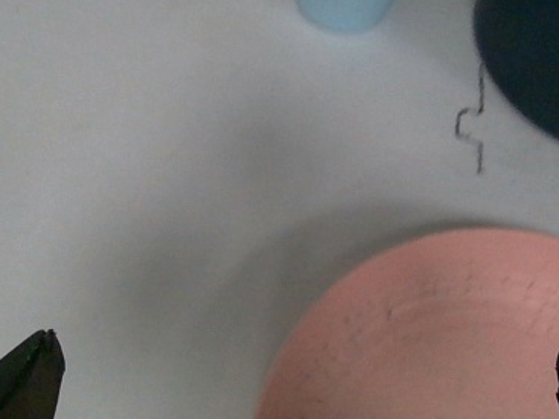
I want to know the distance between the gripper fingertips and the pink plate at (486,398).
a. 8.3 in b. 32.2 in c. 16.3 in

a. 8.3 in

